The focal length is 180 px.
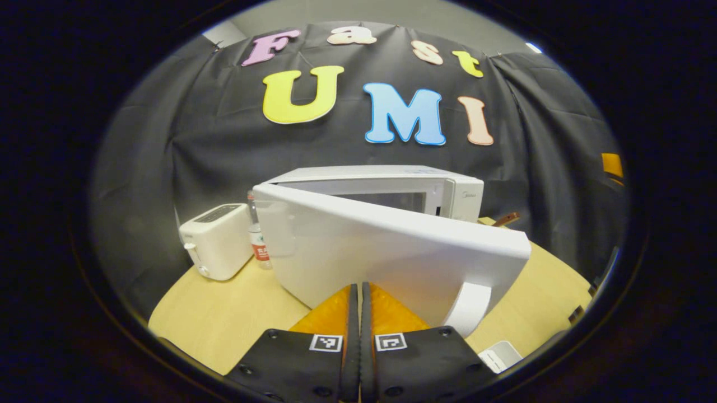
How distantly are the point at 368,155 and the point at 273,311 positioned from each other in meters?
0.650

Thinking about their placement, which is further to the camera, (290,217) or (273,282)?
(273,282)

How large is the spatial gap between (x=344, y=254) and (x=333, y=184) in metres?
0.159

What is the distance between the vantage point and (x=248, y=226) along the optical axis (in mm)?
484

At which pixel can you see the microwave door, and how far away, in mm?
(387, 257), 132 mm

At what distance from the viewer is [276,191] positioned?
0.739ft

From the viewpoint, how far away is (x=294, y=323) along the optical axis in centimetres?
26.0

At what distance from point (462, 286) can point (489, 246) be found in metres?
0.036

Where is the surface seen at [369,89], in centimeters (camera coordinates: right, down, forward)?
(4.5, -53.5, 58.7)

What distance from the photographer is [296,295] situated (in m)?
0.305

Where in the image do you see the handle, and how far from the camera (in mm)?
(470, 307), 77 mm

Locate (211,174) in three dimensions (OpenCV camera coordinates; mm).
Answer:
(-631, -151, 564)

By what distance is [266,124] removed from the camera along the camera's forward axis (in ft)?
1.857

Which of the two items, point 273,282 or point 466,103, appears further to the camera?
point 466,103

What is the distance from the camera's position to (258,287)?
1.147 feet

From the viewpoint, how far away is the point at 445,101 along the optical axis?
627 millimetres

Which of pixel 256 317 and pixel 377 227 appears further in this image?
pixel 256 317

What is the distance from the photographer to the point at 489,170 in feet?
2.391

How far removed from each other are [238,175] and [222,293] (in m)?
0.508
